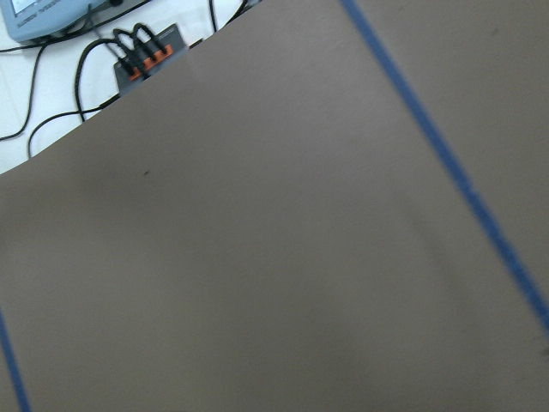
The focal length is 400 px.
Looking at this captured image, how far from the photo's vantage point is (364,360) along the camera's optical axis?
30.2 centimetres

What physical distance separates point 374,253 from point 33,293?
311 millimetres

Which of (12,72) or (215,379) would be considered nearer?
(215,379)

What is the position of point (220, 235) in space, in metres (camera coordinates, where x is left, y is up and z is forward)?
(0.047, -0.027, 0.341)

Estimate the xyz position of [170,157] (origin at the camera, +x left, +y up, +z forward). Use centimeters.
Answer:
(9.6, 4.3, 36.2)

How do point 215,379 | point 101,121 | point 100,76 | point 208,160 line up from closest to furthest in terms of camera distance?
point 215,379 < point 208,160 < point 101,121 < point 100,76

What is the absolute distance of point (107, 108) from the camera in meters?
0.386

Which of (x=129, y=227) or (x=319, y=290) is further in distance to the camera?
(x=129, y=227)

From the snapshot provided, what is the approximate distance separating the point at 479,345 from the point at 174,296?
9.52 inches

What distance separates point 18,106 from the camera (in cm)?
53.3

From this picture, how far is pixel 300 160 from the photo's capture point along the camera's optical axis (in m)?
0.336

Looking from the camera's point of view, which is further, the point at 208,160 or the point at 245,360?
the point at 208,160

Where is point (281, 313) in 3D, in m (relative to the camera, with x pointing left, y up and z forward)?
(-0.005, -0.088, 0.320)

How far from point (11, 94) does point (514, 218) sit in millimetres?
612

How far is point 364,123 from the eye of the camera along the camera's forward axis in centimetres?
32.9

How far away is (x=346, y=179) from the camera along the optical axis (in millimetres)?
325

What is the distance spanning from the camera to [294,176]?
0.335m

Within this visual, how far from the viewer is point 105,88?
50.5cm

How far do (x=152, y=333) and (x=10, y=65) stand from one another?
17.77 inches

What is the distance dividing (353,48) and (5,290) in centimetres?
39.1

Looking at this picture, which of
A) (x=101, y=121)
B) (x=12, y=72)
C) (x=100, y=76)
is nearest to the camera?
(x=101, y=121)

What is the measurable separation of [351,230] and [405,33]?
172 mm

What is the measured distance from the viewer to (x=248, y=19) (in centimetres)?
36.8
